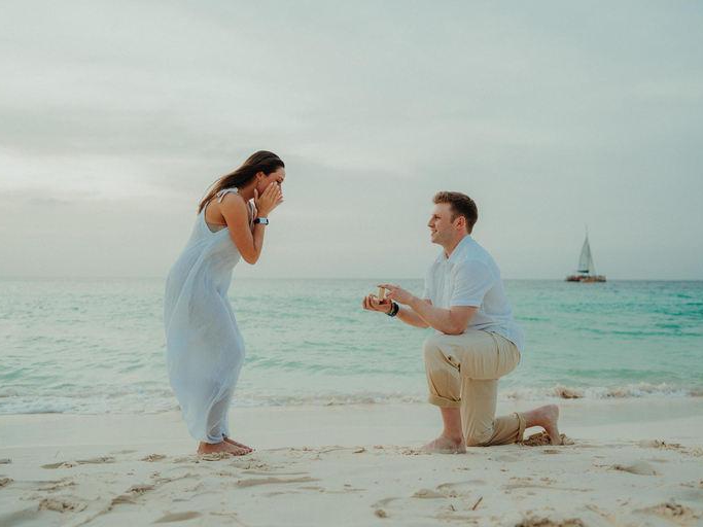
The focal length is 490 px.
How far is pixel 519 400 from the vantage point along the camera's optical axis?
659 cm

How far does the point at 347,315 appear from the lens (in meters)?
19.2

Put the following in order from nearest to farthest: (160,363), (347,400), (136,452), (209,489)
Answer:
(209,489) → (136,452) → (347,400) → (160,363)

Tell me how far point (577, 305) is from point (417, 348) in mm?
19752

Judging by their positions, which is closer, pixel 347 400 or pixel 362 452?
pixel 362 452

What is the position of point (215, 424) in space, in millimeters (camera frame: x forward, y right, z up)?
(3161, -870, -1033)

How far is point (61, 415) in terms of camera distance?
5.43m

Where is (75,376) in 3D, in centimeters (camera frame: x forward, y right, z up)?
(758, -424, -173)

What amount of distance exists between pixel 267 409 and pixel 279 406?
1.05ft

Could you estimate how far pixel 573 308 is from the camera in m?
25.7

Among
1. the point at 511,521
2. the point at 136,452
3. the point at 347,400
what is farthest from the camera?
the point at 347,400

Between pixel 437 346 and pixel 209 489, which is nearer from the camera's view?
pixel 209 489

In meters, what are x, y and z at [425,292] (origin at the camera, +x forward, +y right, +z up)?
(3.69, 0.55, -0.22)

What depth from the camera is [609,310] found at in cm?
2442

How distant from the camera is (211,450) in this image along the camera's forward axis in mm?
3110

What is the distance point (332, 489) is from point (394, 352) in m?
8.71

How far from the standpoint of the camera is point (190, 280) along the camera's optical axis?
124 inches

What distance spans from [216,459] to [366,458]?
0.89 meters

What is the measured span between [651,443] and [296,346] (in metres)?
8.82

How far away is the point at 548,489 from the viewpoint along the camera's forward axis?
7.34 ft

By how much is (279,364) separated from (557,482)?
734cm

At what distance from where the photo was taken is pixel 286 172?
11.6 feet

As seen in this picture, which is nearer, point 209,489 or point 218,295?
point 209,489
